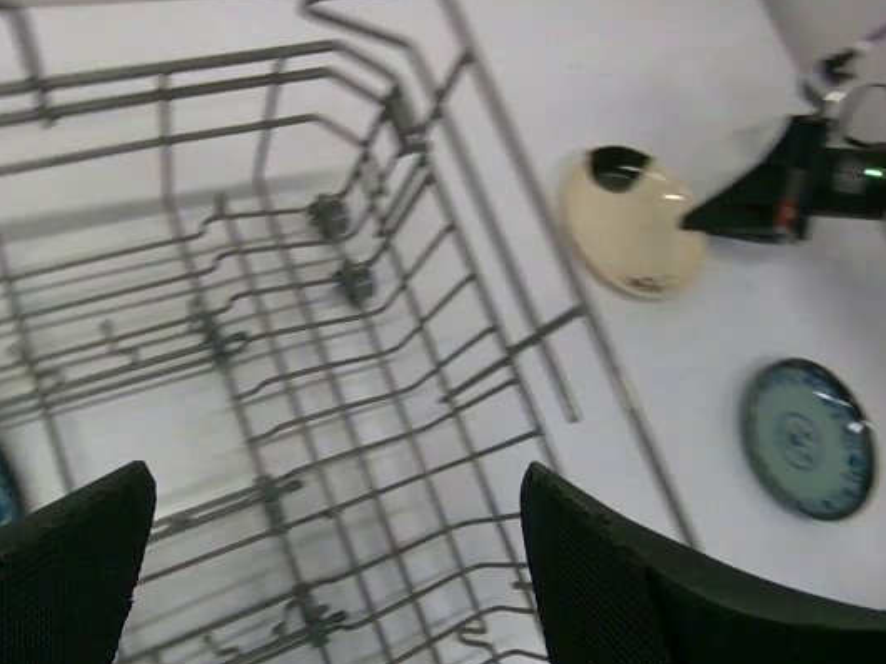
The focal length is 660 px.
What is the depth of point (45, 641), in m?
0.099
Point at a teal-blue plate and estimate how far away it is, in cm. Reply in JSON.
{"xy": [806, 437], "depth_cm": 60.0}
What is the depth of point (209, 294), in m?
0.459
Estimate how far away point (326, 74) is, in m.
0.364
